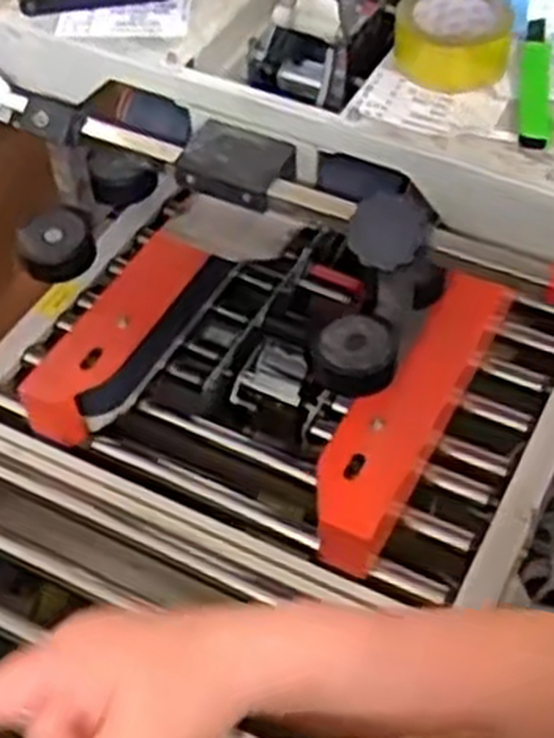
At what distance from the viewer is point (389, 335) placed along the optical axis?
3.180ft

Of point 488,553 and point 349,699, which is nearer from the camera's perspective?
point 349,699

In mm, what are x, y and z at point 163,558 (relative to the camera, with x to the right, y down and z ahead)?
(-129, 215, 1215)

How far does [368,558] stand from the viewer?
3.803ft

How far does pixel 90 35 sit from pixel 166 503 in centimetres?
53.3

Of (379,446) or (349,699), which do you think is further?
(379,446)

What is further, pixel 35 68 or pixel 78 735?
pixel 35 68

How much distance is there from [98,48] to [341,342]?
37.5cm

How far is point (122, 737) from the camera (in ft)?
1.525

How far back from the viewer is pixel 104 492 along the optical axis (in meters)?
1.252

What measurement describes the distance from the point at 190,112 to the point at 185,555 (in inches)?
19.80

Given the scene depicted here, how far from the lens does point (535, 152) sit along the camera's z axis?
878 millimetres

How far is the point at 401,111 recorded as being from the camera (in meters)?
0.922

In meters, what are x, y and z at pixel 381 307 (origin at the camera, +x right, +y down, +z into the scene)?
(0.096, -0.057, 0.969)

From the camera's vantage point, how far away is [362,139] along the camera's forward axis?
3.036ft

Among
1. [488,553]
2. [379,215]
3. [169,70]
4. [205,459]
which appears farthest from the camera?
[205,459]

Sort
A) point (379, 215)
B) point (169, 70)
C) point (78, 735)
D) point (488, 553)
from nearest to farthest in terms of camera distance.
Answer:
1. point (78, 735)
2. point (379, 215)
3. point (169, 70)
4. point (488, 553)

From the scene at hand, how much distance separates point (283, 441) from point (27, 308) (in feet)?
1.267

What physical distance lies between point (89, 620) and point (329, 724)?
0.118 m

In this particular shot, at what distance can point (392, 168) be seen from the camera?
93.8cm

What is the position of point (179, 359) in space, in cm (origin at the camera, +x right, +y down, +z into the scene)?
(-12.6, -1.3, 135.6)

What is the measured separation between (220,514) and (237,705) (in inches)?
29.48

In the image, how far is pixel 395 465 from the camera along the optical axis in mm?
1251
